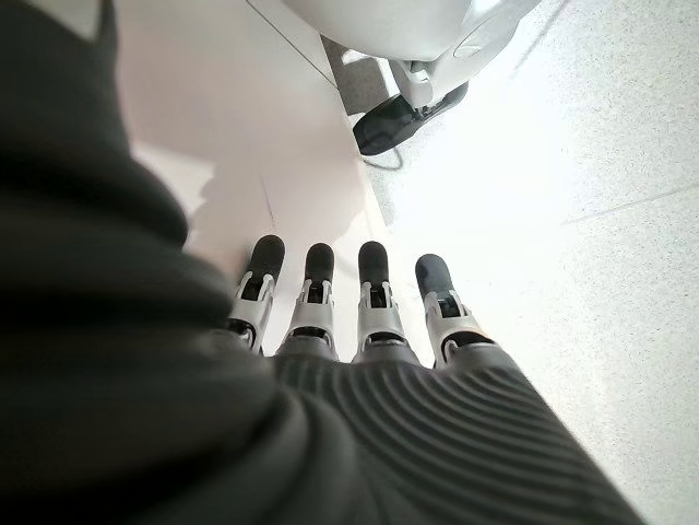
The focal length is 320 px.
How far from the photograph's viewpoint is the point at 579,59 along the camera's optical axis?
1.464 feet

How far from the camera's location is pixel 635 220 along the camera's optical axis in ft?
1.524

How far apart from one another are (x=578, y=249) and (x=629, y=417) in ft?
0.986

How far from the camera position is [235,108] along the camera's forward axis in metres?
0.195

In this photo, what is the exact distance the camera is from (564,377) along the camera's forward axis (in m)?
0.546

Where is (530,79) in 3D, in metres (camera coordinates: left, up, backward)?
(-0.304, 0.271, -0.471)

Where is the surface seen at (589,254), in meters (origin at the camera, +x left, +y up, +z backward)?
(-0.408, 0.017, -0.493)

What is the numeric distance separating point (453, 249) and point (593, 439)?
41.0 cm

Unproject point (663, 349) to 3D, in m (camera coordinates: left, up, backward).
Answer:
(-0.528, -0.130, -0.489)

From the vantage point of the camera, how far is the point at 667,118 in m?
0.424

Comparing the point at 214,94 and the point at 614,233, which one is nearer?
the point at 214,94

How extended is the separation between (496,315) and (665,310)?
23.2cm

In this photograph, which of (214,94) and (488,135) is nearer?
(214,94)

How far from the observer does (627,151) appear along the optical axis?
44.9cm

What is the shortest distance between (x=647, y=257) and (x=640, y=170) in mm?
128

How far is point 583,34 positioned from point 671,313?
0.425 metres

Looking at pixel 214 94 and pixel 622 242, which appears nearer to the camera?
pixel 214 94

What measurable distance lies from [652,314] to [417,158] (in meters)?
0.429

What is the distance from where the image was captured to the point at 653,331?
48.9 centimetres

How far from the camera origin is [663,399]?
50.4 centimetres

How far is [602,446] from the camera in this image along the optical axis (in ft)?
1.808
